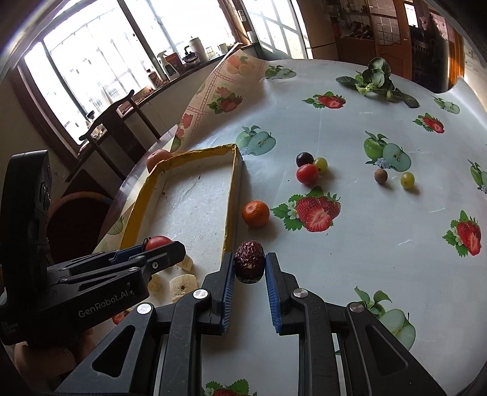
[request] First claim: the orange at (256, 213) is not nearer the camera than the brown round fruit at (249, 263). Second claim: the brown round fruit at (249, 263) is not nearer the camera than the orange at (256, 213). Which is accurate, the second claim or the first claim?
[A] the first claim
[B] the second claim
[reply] A
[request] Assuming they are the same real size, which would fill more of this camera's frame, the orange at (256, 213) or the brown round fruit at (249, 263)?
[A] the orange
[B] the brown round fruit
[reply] B
